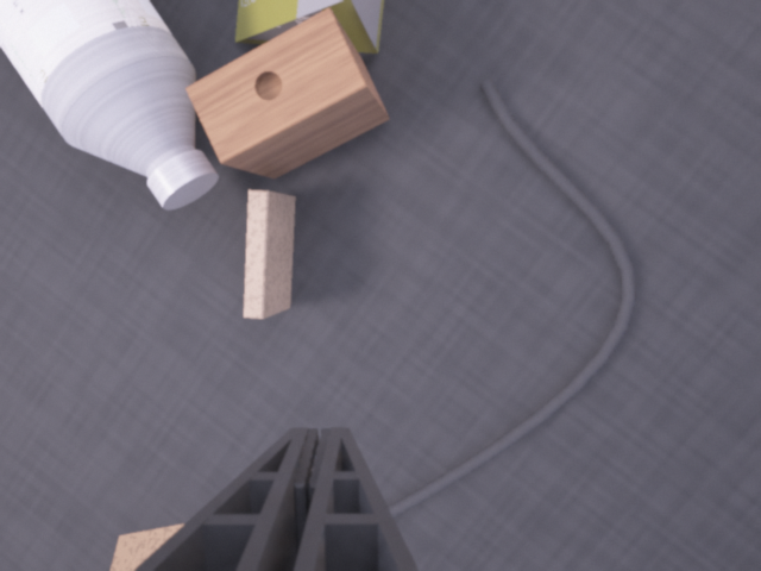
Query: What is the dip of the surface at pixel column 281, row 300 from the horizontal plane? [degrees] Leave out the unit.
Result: 90
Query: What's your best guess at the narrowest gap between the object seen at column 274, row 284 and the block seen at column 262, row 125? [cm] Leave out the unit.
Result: 0.9
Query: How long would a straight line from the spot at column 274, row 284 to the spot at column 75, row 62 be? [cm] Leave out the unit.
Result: 12.7
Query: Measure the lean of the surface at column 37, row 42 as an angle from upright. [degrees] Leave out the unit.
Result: 77
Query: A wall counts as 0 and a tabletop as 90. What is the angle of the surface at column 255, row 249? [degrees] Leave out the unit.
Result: 90
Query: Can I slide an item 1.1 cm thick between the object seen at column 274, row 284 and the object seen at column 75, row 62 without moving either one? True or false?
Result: true
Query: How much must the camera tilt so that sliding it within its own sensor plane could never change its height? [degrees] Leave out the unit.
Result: 10
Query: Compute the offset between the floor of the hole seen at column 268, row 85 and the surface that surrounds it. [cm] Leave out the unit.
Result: 0.6
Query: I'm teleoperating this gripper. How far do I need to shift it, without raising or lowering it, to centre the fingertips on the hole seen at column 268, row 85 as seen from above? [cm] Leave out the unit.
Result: 11.7
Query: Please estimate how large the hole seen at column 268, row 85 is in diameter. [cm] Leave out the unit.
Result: 1.1
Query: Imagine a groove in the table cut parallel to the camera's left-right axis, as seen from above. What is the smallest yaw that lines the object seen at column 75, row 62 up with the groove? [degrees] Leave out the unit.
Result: 55
